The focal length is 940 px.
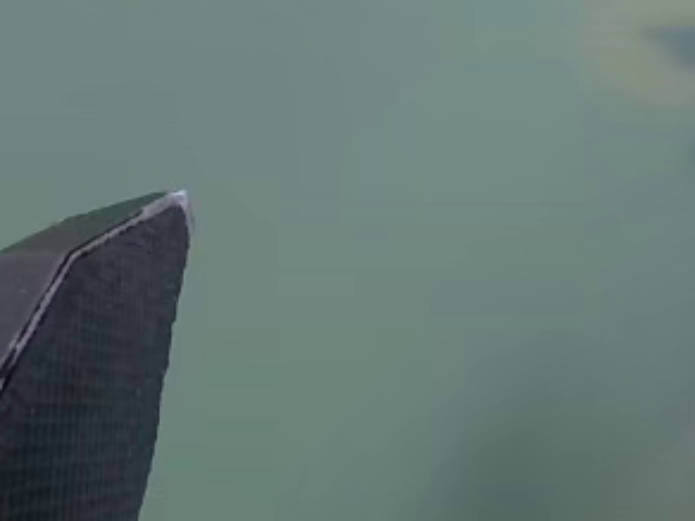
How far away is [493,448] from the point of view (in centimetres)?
13.3

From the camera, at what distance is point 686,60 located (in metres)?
0.180

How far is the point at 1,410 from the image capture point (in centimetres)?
6.6

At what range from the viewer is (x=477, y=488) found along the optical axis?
13.0 centimetres

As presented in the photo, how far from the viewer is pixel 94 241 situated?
0.081 meters

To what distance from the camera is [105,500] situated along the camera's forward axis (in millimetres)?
80

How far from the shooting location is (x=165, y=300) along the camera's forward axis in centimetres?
9.5

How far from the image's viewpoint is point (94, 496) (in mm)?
78
